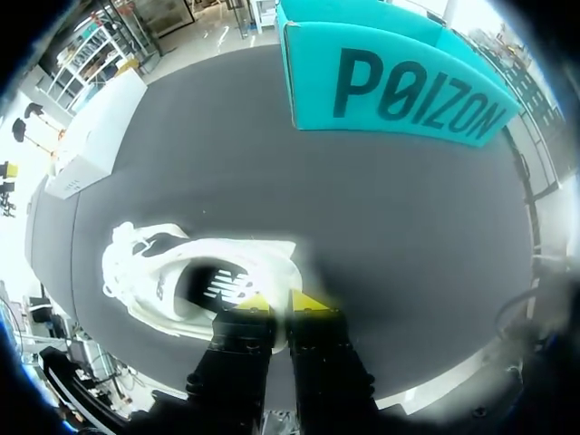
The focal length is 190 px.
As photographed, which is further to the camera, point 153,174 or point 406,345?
point 153,174

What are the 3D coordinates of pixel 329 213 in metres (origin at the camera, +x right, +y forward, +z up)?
(0.052, 0.215, 0.008)

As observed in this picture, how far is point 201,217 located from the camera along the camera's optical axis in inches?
9.09

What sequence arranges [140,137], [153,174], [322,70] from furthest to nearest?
1. [140,137]
2. [153,174]
3. [322,70]

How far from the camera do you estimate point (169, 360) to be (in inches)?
7.49

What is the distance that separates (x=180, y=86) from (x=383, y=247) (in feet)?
1.635

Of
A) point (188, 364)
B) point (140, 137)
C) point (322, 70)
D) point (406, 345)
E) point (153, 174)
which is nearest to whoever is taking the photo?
point (322, 70)

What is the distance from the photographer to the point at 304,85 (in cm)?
16.7

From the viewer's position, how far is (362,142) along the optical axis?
0.231 metres

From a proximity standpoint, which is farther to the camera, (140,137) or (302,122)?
(140,137)

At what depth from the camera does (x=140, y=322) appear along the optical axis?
20.7 centimetres

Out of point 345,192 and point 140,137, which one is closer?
point 345,192

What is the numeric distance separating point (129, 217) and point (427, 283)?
456 mm

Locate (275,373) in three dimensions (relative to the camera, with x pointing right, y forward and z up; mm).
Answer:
(-10, 178, -188)

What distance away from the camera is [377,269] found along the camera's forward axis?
195mm

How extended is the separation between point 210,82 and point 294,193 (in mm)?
305

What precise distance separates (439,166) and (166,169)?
0.427m

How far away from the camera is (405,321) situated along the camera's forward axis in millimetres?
176

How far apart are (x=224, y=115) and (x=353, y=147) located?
0.206m

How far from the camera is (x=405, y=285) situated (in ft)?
0.611

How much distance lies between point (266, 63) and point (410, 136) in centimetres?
30.6

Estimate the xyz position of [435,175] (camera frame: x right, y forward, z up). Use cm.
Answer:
(22.3, 21.1, 6.6)

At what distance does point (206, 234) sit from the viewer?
225 millimetres
